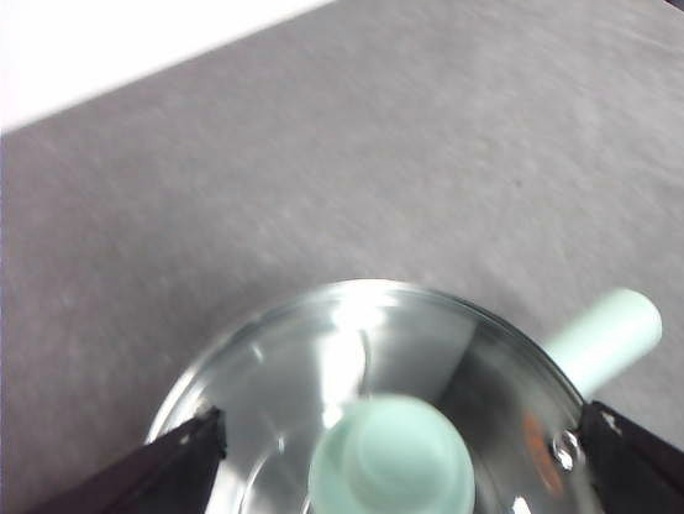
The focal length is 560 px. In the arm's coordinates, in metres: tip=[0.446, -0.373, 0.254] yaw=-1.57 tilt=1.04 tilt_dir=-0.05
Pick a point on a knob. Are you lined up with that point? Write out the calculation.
Knob: pixel (392, 486)
Where the gripper would land if lowered straight down: (400, 472)
Offset right in the picture ~ -0.002 m
Offset up in the picture ~ -0.003 m
Picture right, in the arm's axes = (cos(yaw), sin(yaw)) = (cos(-1.57), sin(-1.57)) = (0.001, -1.000)
Picture up, in the arm's axes = (-sin(yaw), cos(yaw)) = (1.000, 0.001)
Move = offset right * picture right + offset up * picture up = -0.002 * (0.001, -1.000) + (-0.003) * (1.000, 0.001) = (-0.003, 0.002) m
New position = tip + move = (0.446, -0.373) + (-0.003, 0.002) = (0.443, -0.371) m
Distance to move = sqrt((-0.003)**2 + 0.002**2) = 0.004 m
Lined up (within 0.02 m)? 0.004 < 0.02, so yes
